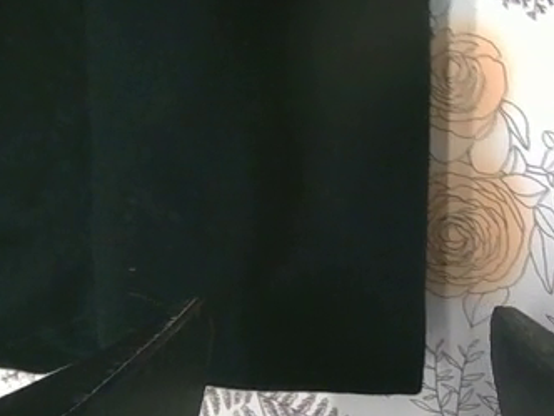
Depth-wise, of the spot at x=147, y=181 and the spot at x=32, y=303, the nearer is the spot at x=147, y=181.
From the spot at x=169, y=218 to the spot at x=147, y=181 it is one centimetre.
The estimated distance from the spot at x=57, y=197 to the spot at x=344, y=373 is eleven centimetres.
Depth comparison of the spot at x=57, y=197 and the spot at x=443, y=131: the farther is the spot at x=57, y=197.
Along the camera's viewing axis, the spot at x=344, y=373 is nineteen centimetres out.
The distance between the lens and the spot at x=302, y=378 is nineteen centimetres.
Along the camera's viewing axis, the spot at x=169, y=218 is nineteen centimetres out.
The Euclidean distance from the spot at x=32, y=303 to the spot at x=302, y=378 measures ten centimetres.
